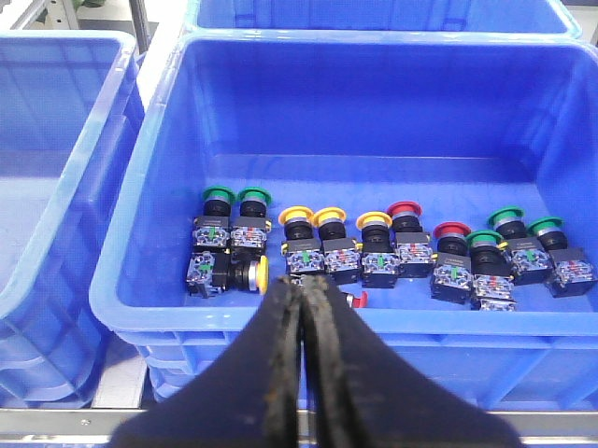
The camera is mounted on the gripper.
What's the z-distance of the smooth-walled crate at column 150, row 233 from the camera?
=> The picture puts the smooth-walled crate at column 150, row 233 at a depth of 34.2 centimeters.
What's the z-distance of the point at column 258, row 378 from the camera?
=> The picture puts the point at column 258, row 378 at a depth of 7.1 centimeters.
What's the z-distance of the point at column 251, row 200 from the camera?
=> The picture puts the point at column 251, row 200 at a depth of 49.1 centimeters.
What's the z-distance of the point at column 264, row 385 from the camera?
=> The picture puts the point at column 264, row 385 at a depth of 6.8 centimeters.
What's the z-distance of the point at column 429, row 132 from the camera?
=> The picture puts the point at column 429, row 132 at a depth of 55.2 centimeters.
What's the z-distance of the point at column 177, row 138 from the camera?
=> The picture puts the point at column 177, row 138 at a depth of 42.4 centimeters.
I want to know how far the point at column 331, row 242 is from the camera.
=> Measured from the camera, the point at column 331, row 242 is 46.2 centimeters away.
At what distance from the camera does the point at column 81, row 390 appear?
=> The point at column 81, row 390 sits 36.8 centimeters from the camera.
